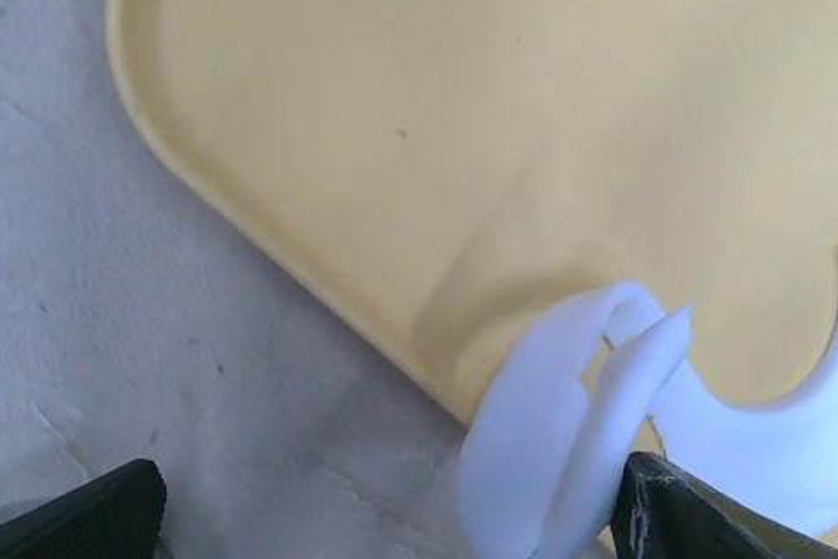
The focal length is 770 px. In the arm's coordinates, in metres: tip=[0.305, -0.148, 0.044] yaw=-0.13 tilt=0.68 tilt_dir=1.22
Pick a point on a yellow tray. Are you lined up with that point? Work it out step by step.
Yellow tray: at (505, 106)
Going straight down, the gripper lands at: (374, 417)
Error right in the picture ≈ 0.029 m
Error up in the picture ≈ 0.071 m
Picture right, in the arm's axes = (cos(yaw), sin(yaw)) = (cos(-0.13), sin(-0.13)) = (0.992, -0.130)
Picture up, in the arm's axes = (-sin(yaw), cos(yaw)) = (0.130, 0.992)
Move = error right × picture right + error up × picture up = 0.029 × (0.992, -0.130) + 0.071 × (0.130, 0.992) = (0.038, 0.067) m
Goal = tip + move = (0.305, -0.148) + (0.038, 0.067) = (0.343, -0.081) m
Distance to move = √(0.038² + 0.067²) = 0.077 m
Lined up (within 0.02 m)? 0.077 ≥ 0.02, so no
